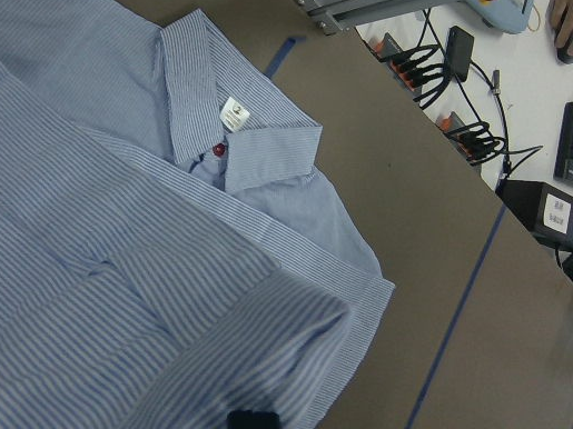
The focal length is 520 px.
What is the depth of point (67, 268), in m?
0.273
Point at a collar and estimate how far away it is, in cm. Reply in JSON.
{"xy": [275, 148], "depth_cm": 46.9}
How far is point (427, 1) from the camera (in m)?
0.395
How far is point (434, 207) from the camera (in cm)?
60.4
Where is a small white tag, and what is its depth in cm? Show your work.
Location: (233, 115)
Opposite edges: (223, 107), (243, 125)
Size in pixels = sqrt((243 - 223)^2 + (125 - 107)^2) = 27 px
True size: about 2.4 cm
Distance from the camera = focal length * true size / size in pixels = 520 * 2.4 / 27 = 46.2 cm
